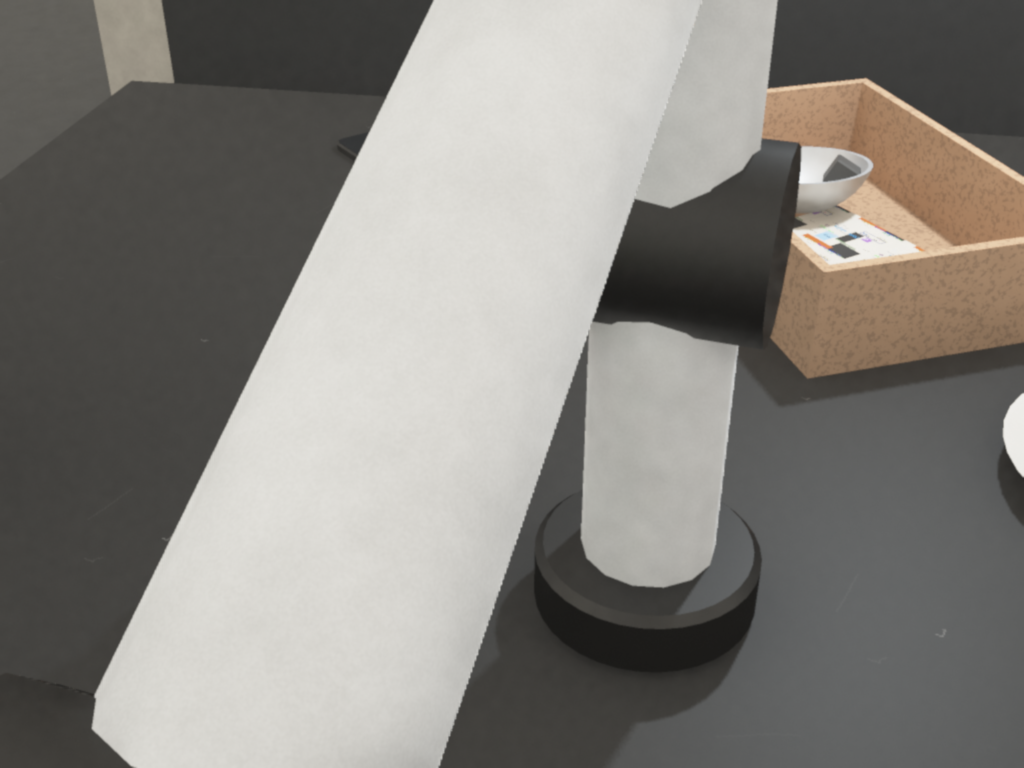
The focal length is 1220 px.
Prompt: For this image, determine the depth of the spot at pixel (626, 608).
Response: 0.543 m.

Prompt: is the spot at pixel (535, 512) nearer to camera compared to the spot at pixel (815, 243)
Response: Yes.

Prompt: Find the depth of the spot at pixel (870, 117).
Response: 1.002 m.

Prompt: Which is at less depth: the spot at pixel (615, 350) or the spot at pixel (924, 205)?
Response: The spot at pixel (615, 350).

